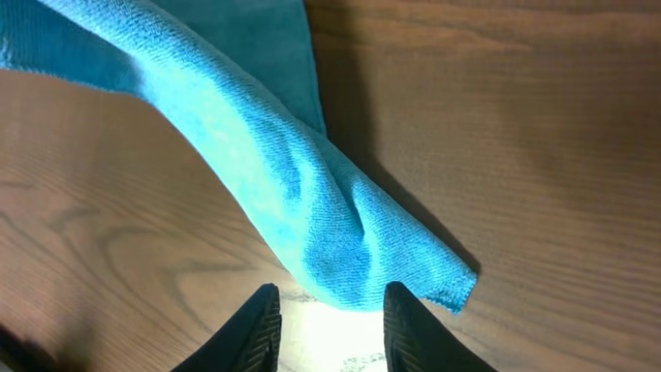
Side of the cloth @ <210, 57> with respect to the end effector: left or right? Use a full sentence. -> The cloth @ <210, 57> lies to the gripper's left.
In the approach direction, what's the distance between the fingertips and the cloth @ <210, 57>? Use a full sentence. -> The gripper's remaining advance to be level with the cloth @ <210, 57> is 134 mm.
